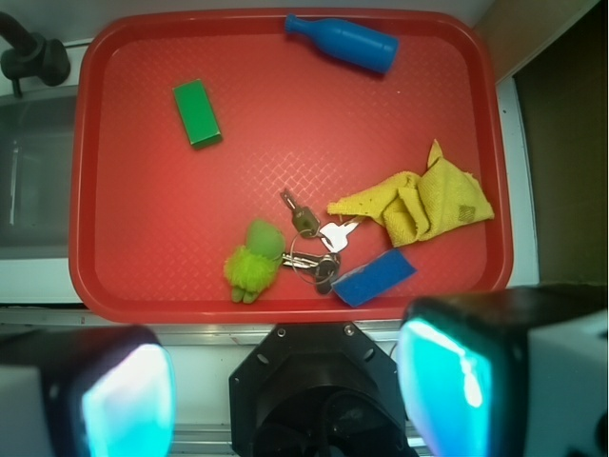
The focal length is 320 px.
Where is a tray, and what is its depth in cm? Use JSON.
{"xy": [320, 128], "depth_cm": 31.5}
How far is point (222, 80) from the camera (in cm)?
31.7
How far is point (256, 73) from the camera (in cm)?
31.8
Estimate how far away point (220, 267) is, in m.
0.302
